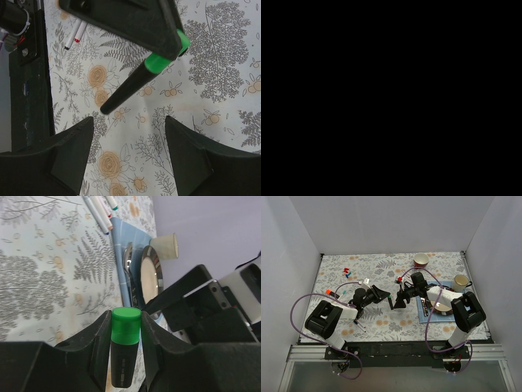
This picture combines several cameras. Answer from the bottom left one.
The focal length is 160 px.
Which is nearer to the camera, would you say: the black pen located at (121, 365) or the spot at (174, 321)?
The black pen located at (121, 365).

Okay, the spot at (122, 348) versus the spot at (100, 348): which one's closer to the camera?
The spot at (100, 348).

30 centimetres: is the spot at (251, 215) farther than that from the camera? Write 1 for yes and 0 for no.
1

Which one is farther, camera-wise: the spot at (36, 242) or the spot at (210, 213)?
The spot at (210, 213).

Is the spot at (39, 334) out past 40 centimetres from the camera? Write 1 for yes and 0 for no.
0

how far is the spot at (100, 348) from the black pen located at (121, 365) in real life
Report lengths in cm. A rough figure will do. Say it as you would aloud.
Ten centimetres.

